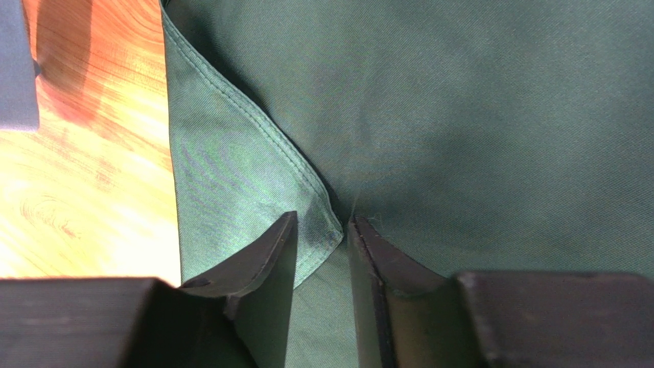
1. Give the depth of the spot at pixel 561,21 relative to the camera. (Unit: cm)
10.9 cm
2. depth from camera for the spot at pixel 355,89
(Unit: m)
0.139 m
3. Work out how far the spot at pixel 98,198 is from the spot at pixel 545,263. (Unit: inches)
10.2 in
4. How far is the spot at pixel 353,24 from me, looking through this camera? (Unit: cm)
13.4 cm
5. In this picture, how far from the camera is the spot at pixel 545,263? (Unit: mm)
126 mm
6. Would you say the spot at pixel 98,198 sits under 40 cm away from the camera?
yes
